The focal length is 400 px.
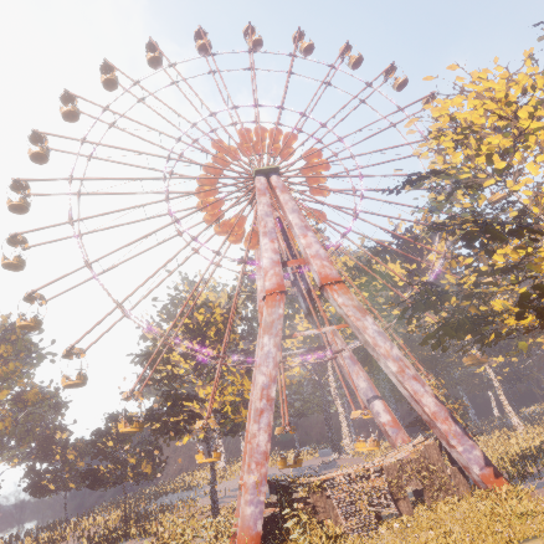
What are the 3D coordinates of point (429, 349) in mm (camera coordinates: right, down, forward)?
(21968, 11158, 56820)

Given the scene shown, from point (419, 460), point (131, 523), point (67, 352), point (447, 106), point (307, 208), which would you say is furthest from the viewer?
point (131, 523)

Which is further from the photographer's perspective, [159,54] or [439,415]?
[159,54]

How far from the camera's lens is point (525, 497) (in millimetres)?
21588

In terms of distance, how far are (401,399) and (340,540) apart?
62.9 m

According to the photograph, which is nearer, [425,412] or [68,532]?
[425,412]

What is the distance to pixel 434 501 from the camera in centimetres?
2436

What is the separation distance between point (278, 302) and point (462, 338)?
39.8 feet

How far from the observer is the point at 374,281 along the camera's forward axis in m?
56.7

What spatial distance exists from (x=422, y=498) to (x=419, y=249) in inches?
1302

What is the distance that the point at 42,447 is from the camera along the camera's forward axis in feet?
158

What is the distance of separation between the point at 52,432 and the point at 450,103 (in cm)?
5432

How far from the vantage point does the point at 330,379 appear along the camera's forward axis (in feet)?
218

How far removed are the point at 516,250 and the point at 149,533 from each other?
38732 mm

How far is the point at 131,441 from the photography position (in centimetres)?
4164

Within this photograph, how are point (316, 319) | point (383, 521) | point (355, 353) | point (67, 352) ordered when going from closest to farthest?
point (383, 521)
point (67, 352)
point (316, 319)
point (355, 353)

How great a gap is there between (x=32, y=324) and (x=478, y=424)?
77.4 metres

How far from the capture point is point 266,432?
22.9 m

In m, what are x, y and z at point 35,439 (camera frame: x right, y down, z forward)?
(-30.86, 21.83, 49.09)

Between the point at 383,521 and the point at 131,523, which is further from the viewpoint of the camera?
the point at 131,523

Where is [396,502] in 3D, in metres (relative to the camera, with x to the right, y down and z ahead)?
(7.58, 14.19, 24.10)

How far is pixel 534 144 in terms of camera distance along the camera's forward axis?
59.2 ft

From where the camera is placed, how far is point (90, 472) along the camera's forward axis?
3841 cm
